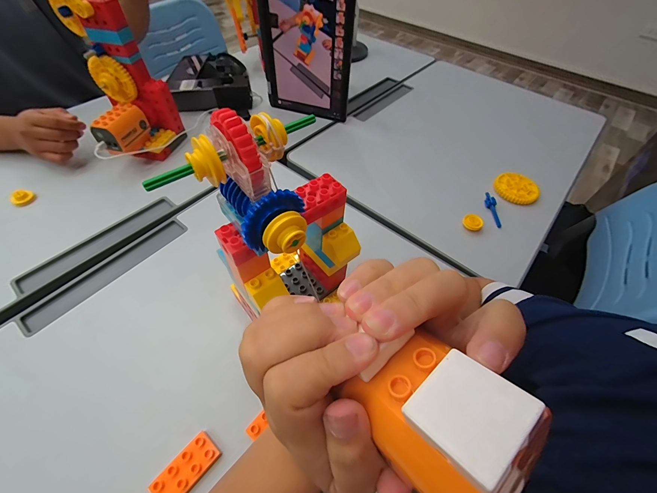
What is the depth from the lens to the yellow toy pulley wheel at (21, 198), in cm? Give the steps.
Opposite edges: (9, 197), (36, 197)
Real span parallel to the image plane ≈ 4.7 cm
Span in pixels = 36 - 9 = 27 px
Focal length ≈ 300 px
Depth = focal length * real span / span in pixels = 300 * 4.7 / 27 = 52.2 cm
